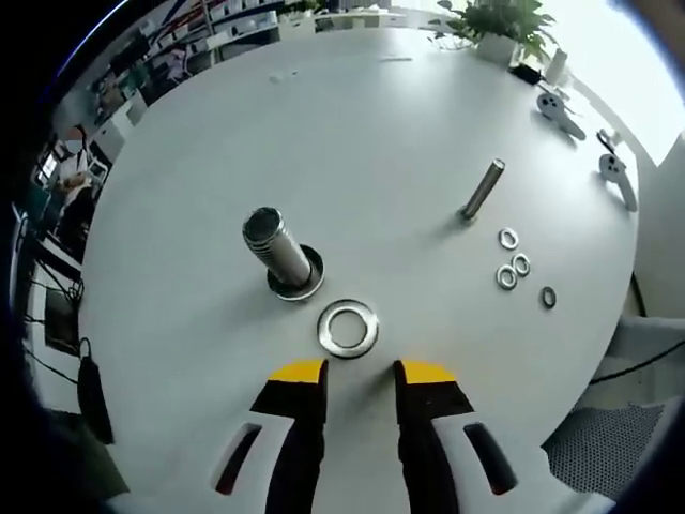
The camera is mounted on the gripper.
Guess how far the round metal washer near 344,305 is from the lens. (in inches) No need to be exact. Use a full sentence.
The depth at the round metal washer near 344,305 is 5 inches.

